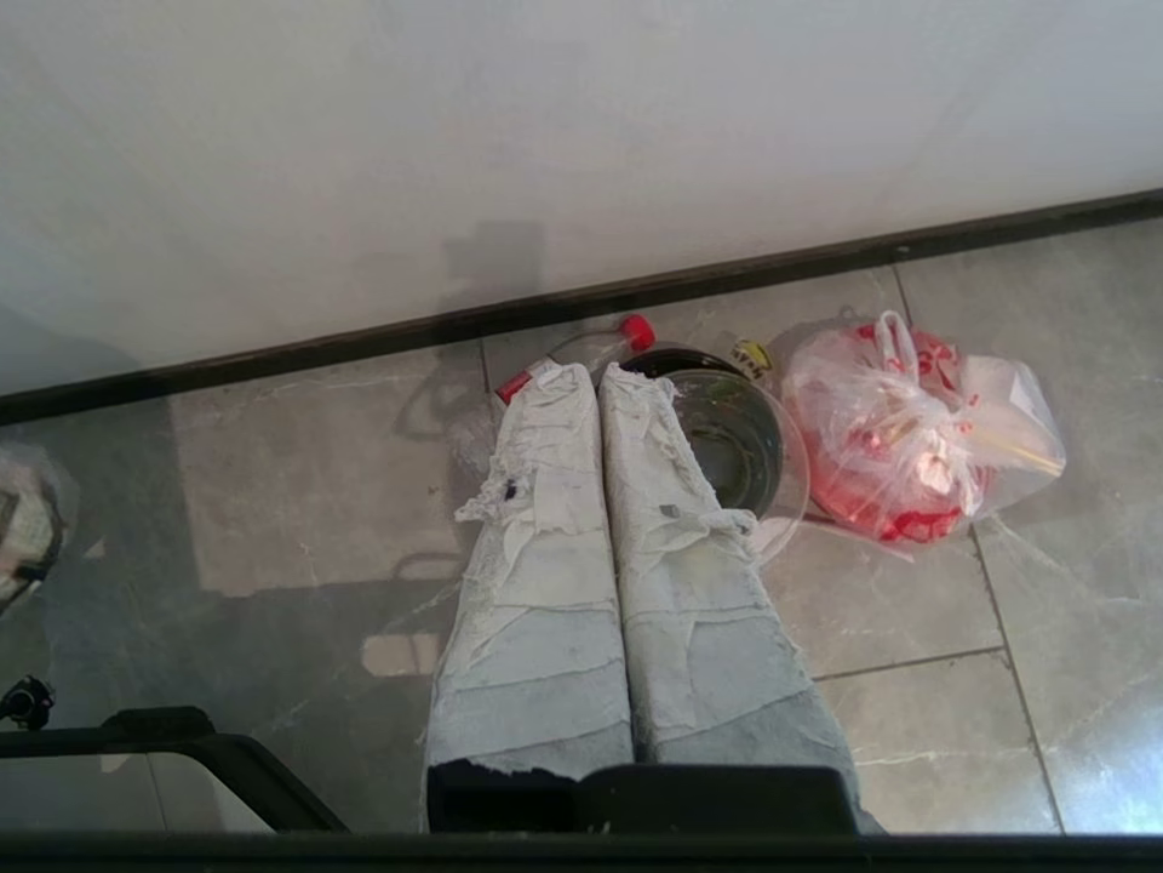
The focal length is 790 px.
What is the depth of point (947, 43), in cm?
47.1
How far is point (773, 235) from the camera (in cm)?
69.0
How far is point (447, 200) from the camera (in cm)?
54.8
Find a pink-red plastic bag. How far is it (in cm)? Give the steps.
Position in the image: (924, 420)
Edge pixels: (808, 458), (1037, 387)
Apparent span = √((1037 − 808)² + (458 − 387)²) = 240 px
Actual span ≈ 18.8 cm
Depth = focal length × actual span / apparent span = 790 × 18.8 / 240 = 61.9 cm
